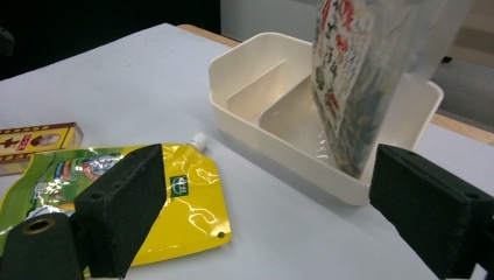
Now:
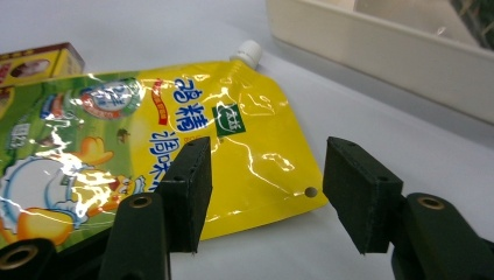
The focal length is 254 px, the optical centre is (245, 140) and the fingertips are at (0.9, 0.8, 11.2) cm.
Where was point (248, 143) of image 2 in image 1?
[189, 202]
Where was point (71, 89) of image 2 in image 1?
[75, 158]
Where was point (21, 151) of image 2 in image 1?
[39, 201]
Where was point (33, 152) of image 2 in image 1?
[47, 202]
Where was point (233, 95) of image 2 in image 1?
[185, 169]
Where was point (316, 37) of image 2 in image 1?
[242, 135]
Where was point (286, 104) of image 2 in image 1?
[217, 178]
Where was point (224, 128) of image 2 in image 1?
[175, 192]
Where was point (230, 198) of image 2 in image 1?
[172, 237]
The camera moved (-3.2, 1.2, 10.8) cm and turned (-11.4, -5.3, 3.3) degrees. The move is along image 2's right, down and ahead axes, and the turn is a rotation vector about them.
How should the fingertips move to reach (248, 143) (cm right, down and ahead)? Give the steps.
Match in image 1: (189, 202)
Lens distortion: small
Without the rotation = (189, 202) rotated by (11.4, 5.3, -3.3) degrees = (217, 152)
Shift in x = 217 − 248 = -31 px
Pixels from centre = 217 − 245 = -28 px
Depth = (focal length × move right − pixels from centre × move ahead) / shift = (254 × (-3.2) − (-28) × 10.8) / (-31) = (-812.8 − (-302.4)) / (-31) = -510.4 / (-31) = 16.5 cm
Right of the camera = (x − centre x) × depth / focal length = (248 − 245) × 16.5 / 254 = 0.2 cm
Down from the camera = (y − centre y) × depth / focal length = (143 − 140) × 16.5 / 254 = 0.2 cm
Offset = (right, down, depth) − fingertips = (0.2, 0.2, 16.5) − (0.9, 0.8, 11.2) = (-0.7, -0.6, 5.3) cm
Would closing now pinch that exact spot? no
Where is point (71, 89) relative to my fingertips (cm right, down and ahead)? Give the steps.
Match in image 1: (75, 158)
Lens distortion: small
Without the rotation = (75, 158) rotated by (11.4, 5.3, -3.3) degrees = (107, 116)
Shift in x = 107 − 71 = 36 px
Pixels from centre = 107 − 245 = -138 px
Depth = (focal length × move right − pixels from centre × move ahead) / shift = (254 × (-3.2) − (-138) × 10.8) / 36 = (-812.8 − (-1490.4)) / 36 = 677.6 / 36 = 18.8 cm
Right of the camera ≈ -13.1 cm
Down from the camera ≈ -3.8 cm
Offset = (right, down, depth) − fingertips = (-13.1, -3.8, 18.8) − (0.9, 0.8, 11.2) = (-14.0, -4.6, 7.6) cm
Would closing now pinch that exact spot? no
